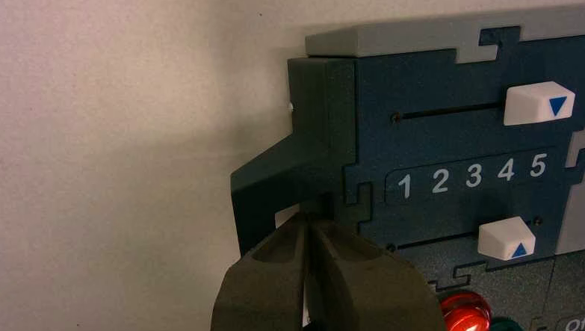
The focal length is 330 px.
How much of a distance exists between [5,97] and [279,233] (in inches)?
6.82

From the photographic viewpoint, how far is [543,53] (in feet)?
0.399

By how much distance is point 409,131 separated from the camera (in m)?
0.122

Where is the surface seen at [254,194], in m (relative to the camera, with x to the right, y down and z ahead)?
(-0.014, 0.011, 0.119)

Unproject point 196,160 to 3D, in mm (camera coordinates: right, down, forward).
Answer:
(-59, -3, 197)

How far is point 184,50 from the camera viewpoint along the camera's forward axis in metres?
0.178

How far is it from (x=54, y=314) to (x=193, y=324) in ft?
0.305

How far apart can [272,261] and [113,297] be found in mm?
187

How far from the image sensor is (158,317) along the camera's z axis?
229 millimetres

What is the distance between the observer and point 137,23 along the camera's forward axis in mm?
170

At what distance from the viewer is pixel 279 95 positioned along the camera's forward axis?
19.2cm

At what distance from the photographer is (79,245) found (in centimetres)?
20.2

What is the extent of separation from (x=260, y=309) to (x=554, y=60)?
0.455ft

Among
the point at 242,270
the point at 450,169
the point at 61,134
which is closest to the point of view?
the point at 242,270

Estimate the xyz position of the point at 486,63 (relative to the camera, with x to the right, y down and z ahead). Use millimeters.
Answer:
(71, -37, 119)

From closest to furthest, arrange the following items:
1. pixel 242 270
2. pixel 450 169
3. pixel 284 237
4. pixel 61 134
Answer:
pixel 242 270 → pixel 284 237 → pixel 450 169 → pixel 61 134

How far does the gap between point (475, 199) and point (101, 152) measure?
0.197 metres

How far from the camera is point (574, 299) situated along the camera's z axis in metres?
0.172

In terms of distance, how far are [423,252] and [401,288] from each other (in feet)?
0.249

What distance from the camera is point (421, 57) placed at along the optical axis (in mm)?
113

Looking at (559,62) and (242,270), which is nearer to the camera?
(242,270)

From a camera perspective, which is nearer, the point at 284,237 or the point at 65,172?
the point at 284,237

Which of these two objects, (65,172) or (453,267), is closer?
(453,267)
